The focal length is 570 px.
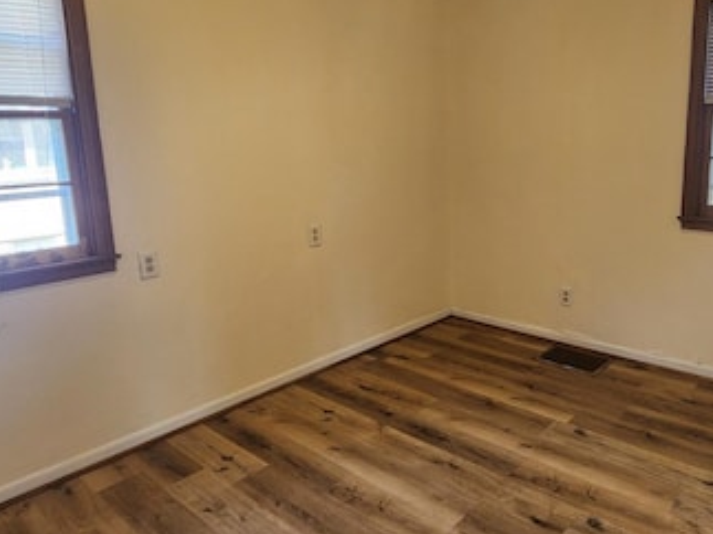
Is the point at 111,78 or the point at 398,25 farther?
the point at 398,25

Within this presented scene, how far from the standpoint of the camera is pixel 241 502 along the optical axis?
2.34 meters

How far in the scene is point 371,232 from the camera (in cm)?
368

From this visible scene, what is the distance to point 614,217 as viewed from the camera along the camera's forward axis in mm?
3210

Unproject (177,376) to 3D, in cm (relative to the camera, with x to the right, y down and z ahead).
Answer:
(-84, 52, 292)

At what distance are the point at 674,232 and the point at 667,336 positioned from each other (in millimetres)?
621

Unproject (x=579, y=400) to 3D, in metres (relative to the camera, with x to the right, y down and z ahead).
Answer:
(1.18, 0.70, 2.89)

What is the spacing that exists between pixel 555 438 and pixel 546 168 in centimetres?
172

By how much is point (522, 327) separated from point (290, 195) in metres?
1.86

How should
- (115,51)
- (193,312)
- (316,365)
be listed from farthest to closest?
(316,365)
(193,312)
(115,51)

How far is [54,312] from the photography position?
8.20 feet

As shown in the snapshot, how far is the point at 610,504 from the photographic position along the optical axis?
209cm

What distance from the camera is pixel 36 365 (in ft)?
8.15

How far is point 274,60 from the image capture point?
3010 millimetres

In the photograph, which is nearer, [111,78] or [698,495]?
[698,495]

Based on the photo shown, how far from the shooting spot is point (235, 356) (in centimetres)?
313

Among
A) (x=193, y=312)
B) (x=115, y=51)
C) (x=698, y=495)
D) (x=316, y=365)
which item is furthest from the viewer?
(x=316, y=365)

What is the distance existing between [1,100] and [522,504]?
2.45 m

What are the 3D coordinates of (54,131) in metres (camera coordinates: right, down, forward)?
(-1.17, -0.54, 2.42)

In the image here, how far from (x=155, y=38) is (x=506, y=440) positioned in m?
2.38

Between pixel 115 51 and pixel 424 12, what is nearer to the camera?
pixel 115 51

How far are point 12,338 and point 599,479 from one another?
7.81 feet

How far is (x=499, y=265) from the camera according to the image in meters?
3.94
